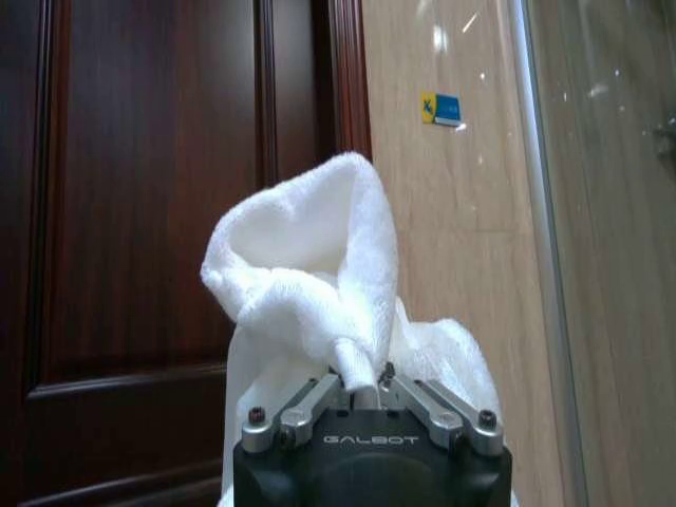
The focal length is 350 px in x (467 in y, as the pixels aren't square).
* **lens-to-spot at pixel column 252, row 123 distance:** 31.9 inches.
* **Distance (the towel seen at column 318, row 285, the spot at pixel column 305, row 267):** 1.6 inches.
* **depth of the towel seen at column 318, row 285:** 8.3 inches.
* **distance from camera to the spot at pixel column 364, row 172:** 8.8 inches.
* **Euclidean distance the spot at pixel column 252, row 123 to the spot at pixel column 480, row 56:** 24.8 inches.
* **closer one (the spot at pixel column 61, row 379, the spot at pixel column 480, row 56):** The spot at pixel column 61, row 379.
